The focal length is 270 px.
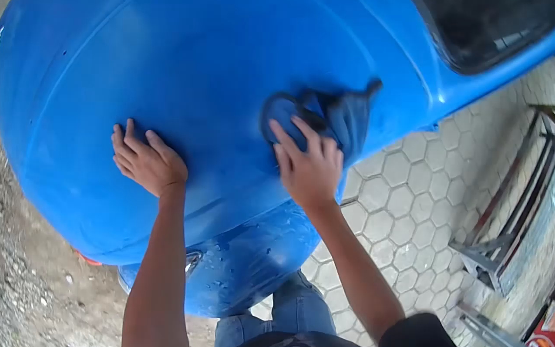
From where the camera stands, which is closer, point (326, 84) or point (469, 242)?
point (326, 84)

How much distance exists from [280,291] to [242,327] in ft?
0.79

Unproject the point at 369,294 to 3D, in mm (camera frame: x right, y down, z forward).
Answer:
(144, 185, 367)

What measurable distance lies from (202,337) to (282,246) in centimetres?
113.6

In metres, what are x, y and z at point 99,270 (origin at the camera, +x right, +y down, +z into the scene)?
(-1.091, 0.555, 1.282)

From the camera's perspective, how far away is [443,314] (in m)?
1.77

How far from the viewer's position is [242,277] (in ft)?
2.14

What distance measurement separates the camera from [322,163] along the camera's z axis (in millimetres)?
429

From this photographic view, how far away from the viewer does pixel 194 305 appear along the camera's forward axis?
0.67 metres

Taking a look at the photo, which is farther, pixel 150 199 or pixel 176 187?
pixel 150 199

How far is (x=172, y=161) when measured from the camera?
39.7 centimetres

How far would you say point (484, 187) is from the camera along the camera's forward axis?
5.518 ft

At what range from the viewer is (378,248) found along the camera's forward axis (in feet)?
5.00

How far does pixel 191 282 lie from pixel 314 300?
0.35m

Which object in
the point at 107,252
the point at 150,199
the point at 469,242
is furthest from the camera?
the point at 469,242

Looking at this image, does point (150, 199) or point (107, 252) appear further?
point (107, 252)

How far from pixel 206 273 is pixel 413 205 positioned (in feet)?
4.57

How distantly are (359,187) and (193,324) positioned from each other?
4.229ft

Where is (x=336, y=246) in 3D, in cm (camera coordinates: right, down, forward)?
(9.7, 11.8, 41.6)

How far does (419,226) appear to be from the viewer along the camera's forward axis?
1.57 metres

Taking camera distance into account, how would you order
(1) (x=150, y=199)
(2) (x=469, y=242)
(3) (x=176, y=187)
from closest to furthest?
(3) (x=176, y=187)
(1) (x=150, y=199)
(2) (x=469, y=242)

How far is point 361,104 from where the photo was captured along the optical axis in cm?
44.7

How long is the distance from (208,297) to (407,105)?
67.7 centimetres
